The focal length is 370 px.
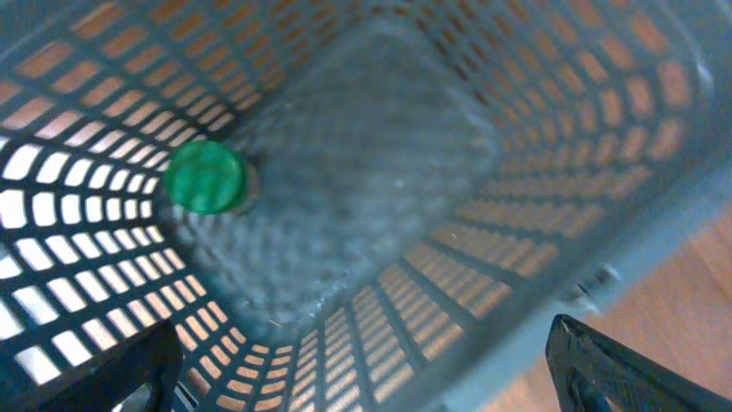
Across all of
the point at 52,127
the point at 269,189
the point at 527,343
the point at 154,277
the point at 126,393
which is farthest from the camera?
the point at 269,189

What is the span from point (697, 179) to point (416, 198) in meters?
0.260

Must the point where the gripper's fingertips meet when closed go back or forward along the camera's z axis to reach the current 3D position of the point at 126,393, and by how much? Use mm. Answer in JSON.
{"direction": "back", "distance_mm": 20}

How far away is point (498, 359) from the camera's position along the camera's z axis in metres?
0.153

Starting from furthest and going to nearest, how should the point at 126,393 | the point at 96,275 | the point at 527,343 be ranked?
the point at 96,275
the point at 527,343
the point at 126,393

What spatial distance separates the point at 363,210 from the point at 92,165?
0.245 meters

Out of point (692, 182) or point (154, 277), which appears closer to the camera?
point (692, 182)

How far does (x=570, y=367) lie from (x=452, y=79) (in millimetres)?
374

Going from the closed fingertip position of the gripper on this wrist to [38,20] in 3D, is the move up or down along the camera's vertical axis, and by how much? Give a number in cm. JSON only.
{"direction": "up", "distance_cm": 12.4}

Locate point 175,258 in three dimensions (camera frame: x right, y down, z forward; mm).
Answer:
(-197, 52, 379)

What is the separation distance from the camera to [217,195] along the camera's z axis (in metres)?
0.318

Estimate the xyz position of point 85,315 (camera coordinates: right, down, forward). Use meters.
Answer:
(-0.187, 0.072, 0.244)

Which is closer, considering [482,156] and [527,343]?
[527,343]

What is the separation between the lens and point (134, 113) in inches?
10.99

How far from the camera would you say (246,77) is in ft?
1.106

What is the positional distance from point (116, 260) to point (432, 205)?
299mm

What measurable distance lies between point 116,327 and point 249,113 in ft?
0.779

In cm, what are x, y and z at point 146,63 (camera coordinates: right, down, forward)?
(-14.6, -9.5, 24.3)

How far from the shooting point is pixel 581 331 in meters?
0.084

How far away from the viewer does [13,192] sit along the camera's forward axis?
0.236 m

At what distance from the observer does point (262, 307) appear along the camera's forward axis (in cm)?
39.6

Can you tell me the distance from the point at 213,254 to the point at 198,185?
106 millimetres

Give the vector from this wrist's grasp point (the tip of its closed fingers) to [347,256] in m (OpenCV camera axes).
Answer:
(-0.021, 0.020, 0.306)

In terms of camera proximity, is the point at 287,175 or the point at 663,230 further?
the point at 287,175

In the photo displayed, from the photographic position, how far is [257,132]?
406 millimetres

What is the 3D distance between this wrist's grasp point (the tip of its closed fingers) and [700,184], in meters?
0.168

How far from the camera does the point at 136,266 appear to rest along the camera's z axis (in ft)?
1.046
